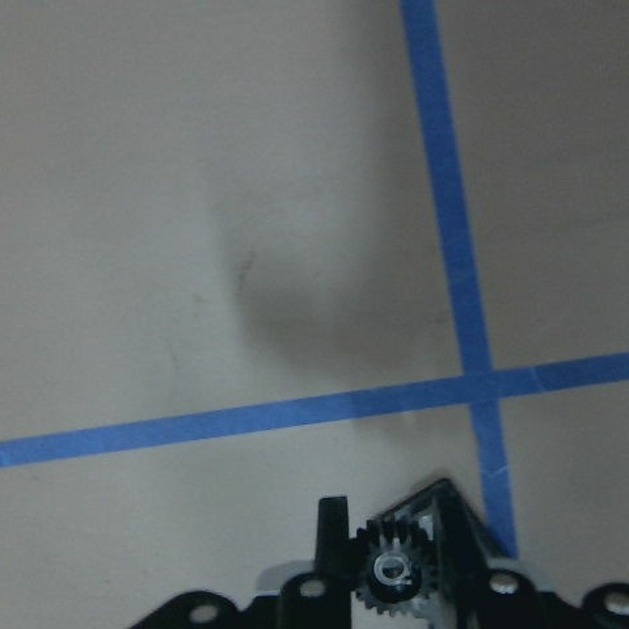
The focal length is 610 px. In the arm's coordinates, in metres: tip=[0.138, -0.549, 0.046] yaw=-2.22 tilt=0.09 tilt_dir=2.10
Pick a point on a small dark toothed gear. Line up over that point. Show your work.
Small dark toothed gear: at (399, 573)
Spot straight below the gripper: (390, 534)
Error right in the image ~ 0.002 m
Error up in the image ~ -0.006 m
Image right, in the arm's axes = (cos(yaw), sin(yaw)) = (cos(-2.22), sin(-2.22)) = (-0.605, -0.797)
Image up, in the arm's axes = (-sin(yaw), cos(yaw)) = (0.797, -0.605)
Move = error right * image right + error up * image up = 0.002 * (-0.605, -0.797) + (-0.006) * (0.797, -0.605) = (-0.006, 0.002) m
Goal = tip + move = (0.138, -0.549) + (-0.006, 0.002) = (0.132, -0.547) m
Length of the move = sqrt((-0.006)**2 + 0.002**2) = 0.006 m
Lined up to begin with (within 0.02 m)? 0.006 < 0.02, so yes
